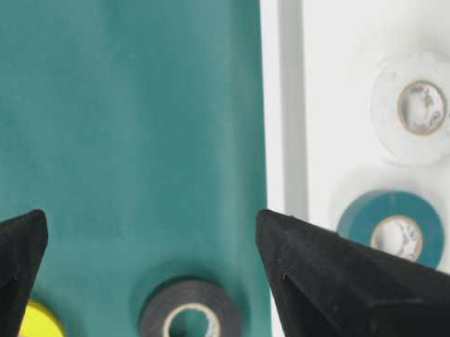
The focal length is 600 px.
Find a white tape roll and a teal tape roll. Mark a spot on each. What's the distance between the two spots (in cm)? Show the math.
White tape roll: pixel (419, 108), depth ≈ 41.4 cm
Teal tape roll: pixel (396, 230), depth ≈ 41.5 cm
Offset in the image plane ≈ 8.6 cm
Depth offset = 41.5 - 41.4 = 0.1 cm
Straight-line distance = √(offset in the image plane² + depth offset²) = √(8.6² + 0.1²) = 8.6 cm
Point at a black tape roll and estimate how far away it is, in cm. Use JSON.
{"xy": [192, 329], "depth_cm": 40.2}
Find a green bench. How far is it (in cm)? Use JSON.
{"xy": [101, 117], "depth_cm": 38.4}
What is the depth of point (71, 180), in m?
0.384
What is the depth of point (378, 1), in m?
0.407
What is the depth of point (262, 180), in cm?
40.2
